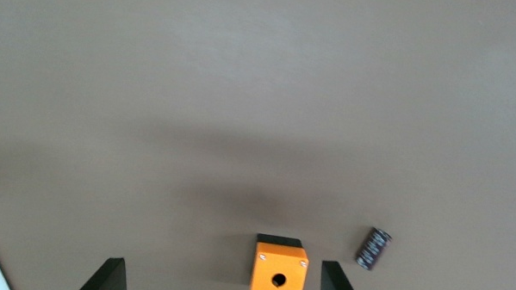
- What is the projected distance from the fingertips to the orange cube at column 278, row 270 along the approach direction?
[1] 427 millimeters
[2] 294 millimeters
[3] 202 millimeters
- [2] 294 millimeters
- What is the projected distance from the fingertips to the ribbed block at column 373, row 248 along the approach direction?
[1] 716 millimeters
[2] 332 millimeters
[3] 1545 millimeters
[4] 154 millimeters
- [2] 332 millimeters
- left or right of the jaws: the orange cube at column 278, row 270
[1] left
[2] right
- [2] right
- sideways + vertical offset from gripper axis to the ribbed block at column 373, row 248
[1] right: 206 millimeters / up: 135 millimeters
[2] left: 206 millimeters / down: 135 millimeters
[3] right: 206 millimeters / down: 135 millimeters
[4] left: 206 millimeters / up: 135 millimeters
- [3] right: 206 millimeters / down: 135 millimeters
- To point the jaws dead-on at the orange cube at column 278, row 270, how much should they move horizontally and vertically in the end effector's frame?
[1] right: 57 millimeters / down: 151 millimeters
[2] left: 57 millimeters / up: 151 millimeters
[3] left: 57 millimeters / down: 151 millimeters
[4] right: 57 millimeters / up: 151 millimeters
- [1] right: 57 millimeters / down: 151 millimeters
